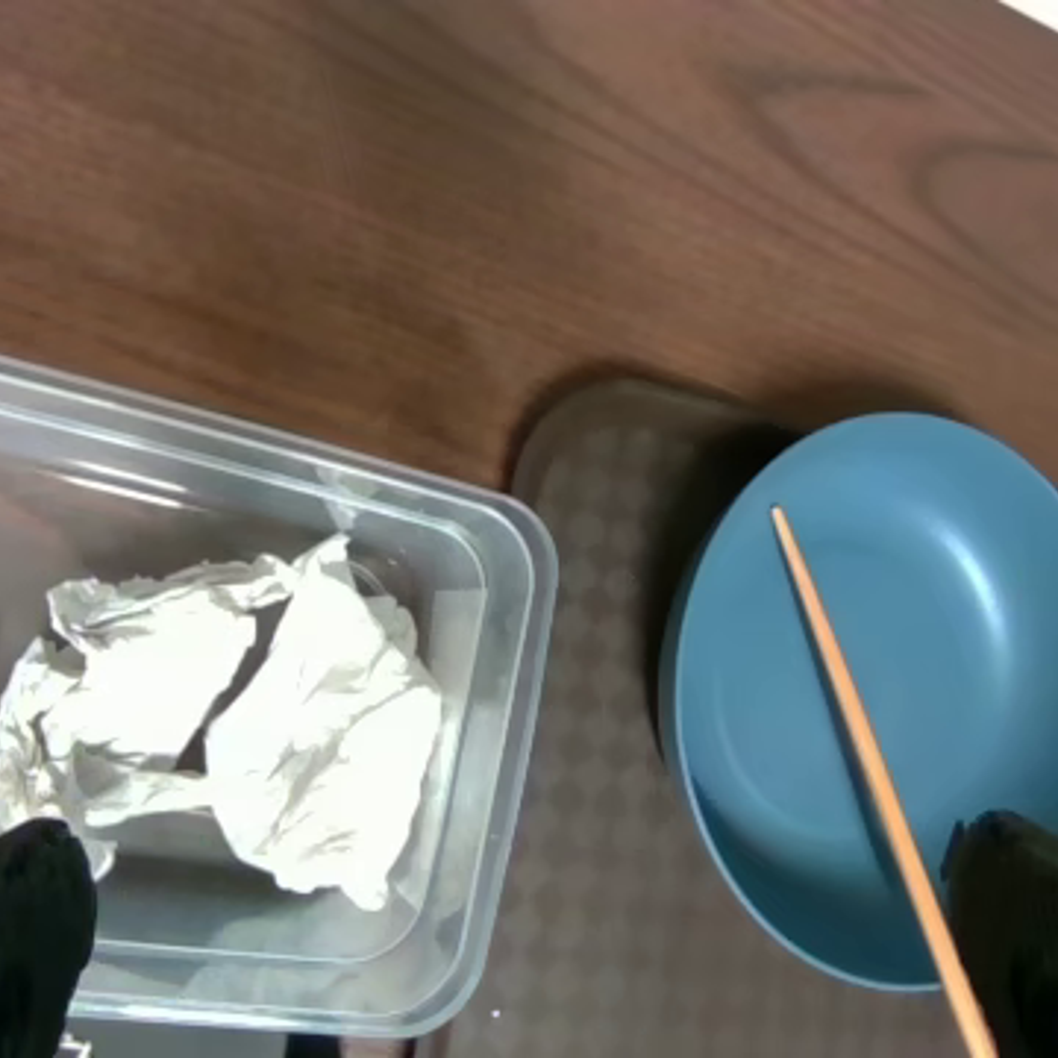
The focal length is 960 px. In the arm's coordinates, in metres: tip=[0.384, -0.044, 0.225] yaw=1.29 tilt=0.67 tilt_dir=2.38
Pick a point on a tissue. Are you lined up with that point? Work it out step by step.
Tissue: at (274, 721)
Spot straight below the gripper: (271, 723)
Offset right in the picture ≈ 0.001 m
Offset up in the picture ≈ 0.001 m
Picture right, in the arm's axes = (cos(yaw), sin(yaw)) = (cos(1.29), sin(1.29)) = (0.277, 0.961)
Picture up, in the arm's axes = (-sin(yaw), cos(yaw)) = (-0.961, 0.277)
Move = offset right × picture right + offset up × picture up = 0.001 × (0.277, 0.961) + 0.001 × (-0.961, 0.277) = (-0.001, 0.001) m
New position = tip + move = (0.384, -0.044) + (-0.001, 0.001) = (0.383, -0.043) m
Distance to move = √((-0.001)² + 0.001²) = 0.001 m
Lined up (within 0.02 m)? 0.001 < 0.02, so yes
